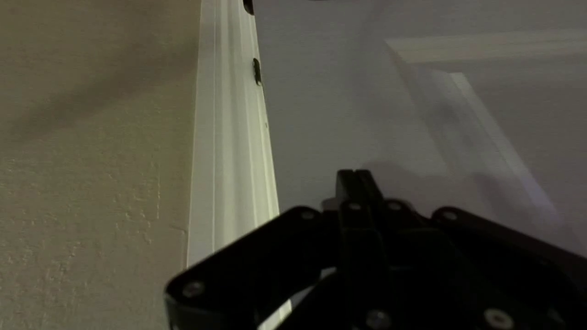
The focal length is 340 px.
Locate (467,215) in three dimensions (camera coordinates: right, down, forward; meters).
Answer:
(0.061, 0.017, 0.120)

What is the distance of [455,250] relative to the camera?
0.309 ft

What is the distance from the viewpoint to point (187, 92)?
0.399 meters

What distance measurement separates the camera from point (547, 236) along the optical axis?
15.8cm

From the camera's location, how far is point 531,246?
0.340 ft

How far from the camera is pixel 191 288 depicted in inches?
3.33

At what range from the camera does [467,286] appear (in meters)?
0.078

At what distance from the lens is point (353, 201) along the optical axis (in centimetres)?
13.2

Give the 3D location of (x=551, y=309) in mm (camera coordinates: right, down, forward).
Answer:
(70, 39, 92)

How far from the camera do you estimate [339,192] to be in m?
0.152

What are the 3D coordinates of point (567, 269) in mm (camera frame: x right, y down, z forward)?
(76, 29, 94)

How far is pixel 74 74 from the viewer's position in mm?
405
